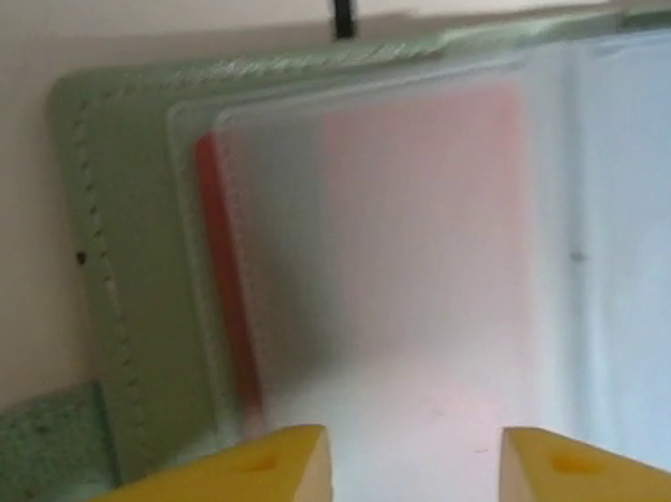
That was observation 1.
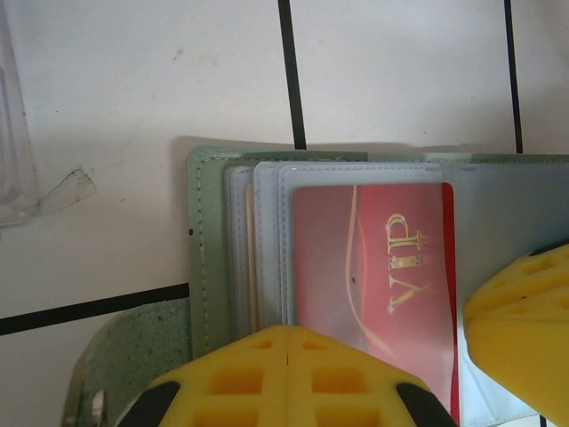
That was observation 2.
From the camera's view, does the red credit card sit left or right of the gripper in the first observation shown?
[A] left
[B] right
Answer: A
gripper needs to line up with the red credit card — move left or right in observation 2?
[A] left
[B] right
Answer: B
